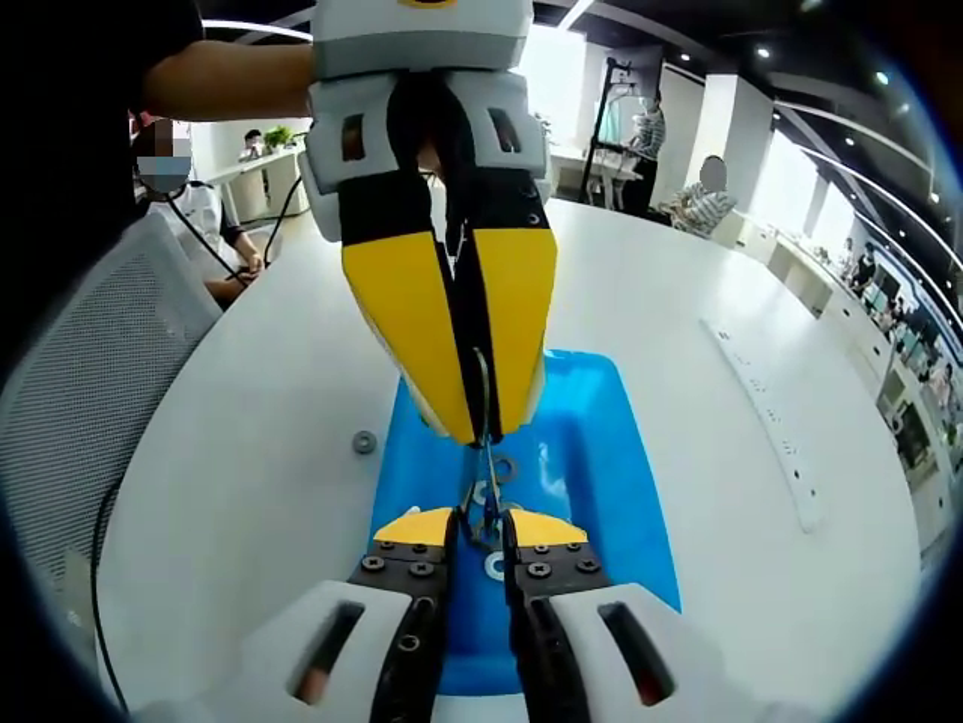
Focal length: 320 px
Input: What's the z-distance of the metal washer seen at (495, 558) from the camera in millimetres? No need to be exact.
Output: 140 millimetres.
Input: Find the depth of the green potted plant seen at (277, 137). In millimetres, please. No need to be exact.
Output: 2177 millimetres.
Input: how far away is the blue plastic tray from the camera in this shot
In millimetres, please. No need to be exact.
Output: 185 millimetres.
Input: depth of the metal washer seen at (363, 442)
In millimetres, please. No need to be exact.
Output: 185 millimetres.
